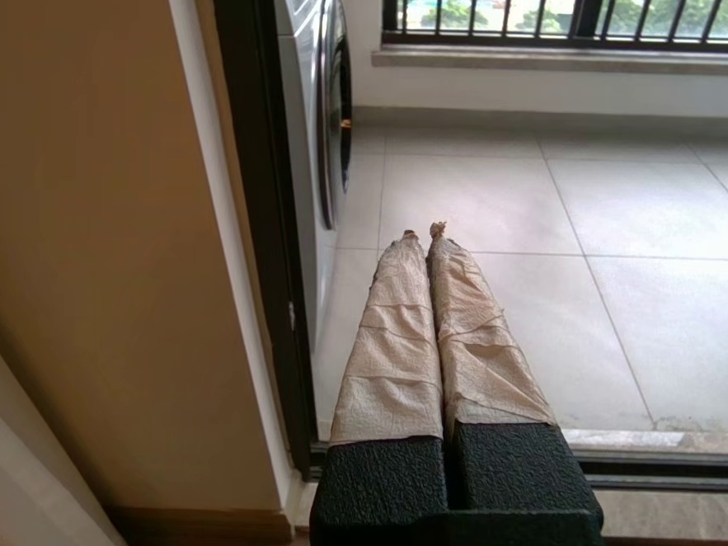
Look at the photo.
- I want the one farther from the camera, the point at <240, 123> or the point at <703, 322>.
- The point at <703, 322>.
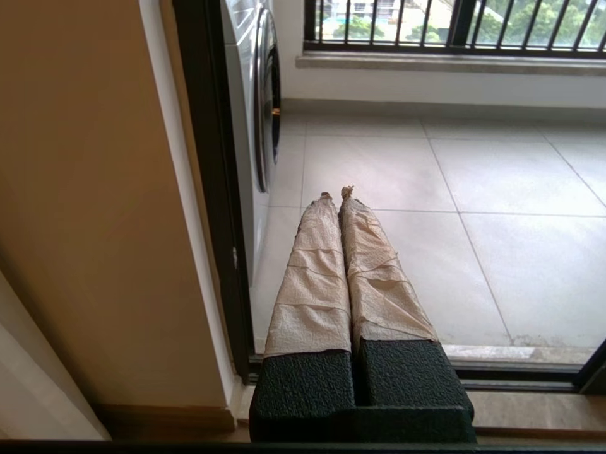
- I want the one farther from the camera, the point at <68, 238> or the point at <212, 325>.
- The point at <212, 325>.
